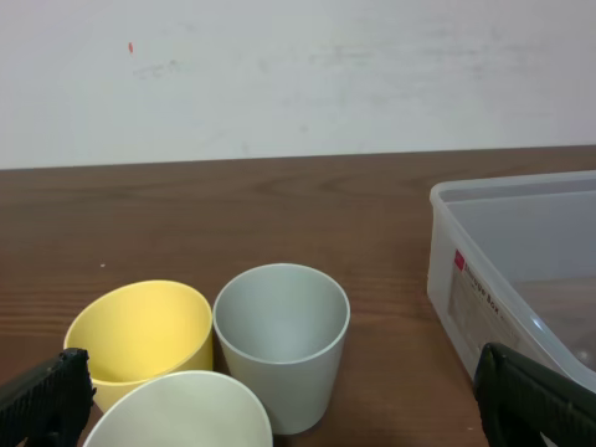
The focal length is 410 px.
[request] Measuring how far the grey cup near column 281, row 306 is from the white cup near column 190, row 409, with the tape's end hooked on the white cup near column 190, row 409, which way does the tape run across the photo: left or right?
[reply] Right.
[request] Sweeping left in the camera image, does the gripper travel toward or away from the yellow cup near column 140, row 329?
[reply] Toward.
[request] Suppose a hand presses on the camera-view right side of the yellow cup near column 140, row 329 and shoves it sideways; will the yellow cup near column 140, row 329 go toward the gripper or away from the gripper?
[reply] Away from the gripper.
